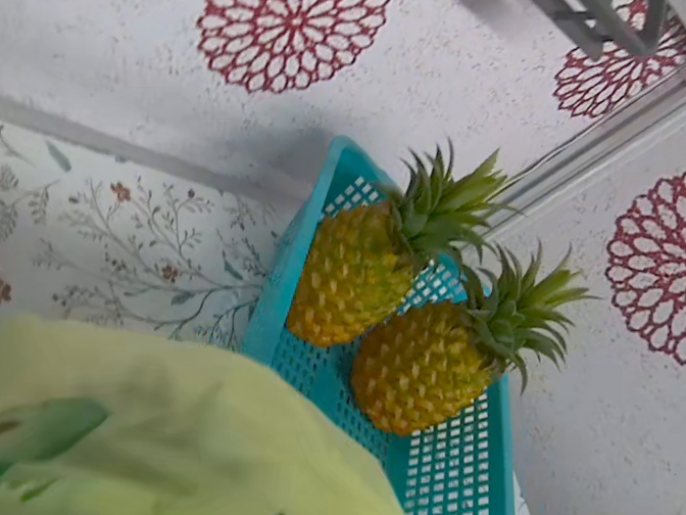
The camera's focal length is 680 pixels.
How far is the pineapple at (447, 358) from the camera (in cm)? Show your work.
Physical size ≈ 22.2 cm
Edges: (364, 413), (577, 276)
Apparent size = √((577 - 364)² + (413 - 276)²) = 253 px
Distance = focal length × physical size / apparent size = 680 × 22.2 / 253 = 59.7 cm
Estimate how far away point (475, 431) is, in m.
0.62
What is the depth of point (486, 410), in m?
0.64
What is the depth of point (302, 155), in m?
0.72
